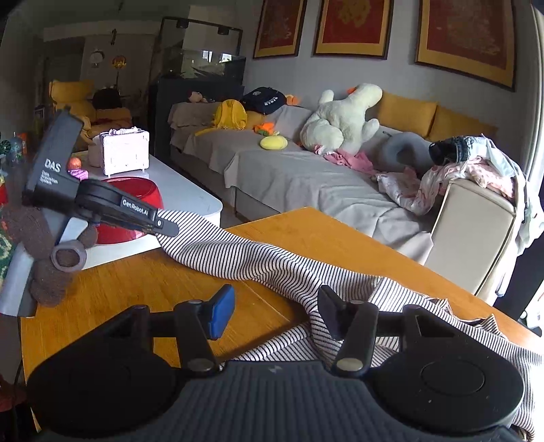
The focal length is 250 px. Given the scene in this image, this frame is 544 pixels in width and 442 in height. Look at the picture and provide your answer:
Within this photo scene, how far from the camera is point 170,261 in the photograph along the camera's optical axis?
0.302 m

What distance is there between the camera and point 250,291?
280 mm

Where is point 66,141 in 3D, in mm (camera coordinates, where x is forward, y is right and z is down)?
(144, -169, -72)

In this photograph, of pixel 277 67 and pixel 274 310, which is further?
pixel 277 67

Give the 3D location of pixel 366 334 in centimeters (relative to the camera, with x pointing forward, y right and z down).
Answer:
(6.8, 2.8, 3.1)

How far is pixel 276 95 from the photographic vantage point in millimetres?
1920

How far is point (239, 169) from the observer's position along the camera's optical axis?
1.397 m

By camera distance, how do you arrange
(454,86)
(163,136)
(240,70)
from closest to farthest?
(454,86)
(163,136)
(240,70)

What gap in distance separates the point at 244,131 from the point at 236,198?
2.062ft

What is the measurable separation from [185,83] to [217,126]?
33.35 inches

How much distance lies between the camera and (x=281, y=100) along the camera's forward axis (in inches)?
75.61

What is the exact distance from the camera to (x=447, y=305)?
9.15 inches

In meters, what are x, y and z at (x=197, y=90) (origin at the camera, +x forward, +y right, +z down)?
(2.200, -0.785, -1.418)

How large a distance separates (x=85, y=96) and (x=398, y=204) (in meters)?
3.064

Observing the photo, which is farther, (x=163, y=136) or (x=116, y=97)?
(x=116, y=97)

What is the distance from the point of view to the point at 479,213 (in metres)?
0.547

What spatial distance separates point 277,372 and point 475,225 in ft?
2.527

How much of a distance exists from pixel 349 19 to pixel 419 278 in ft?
6.793

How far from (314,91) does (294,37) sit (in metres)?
0.659

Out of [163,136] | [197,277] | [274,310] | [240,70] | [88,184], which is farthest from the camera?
[240,70]

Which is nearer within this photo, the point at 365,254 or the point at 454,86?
the point at 365,254

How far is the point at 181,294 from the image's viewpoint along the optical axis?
0.842 ft

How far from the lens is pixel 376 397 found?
0.042 metres
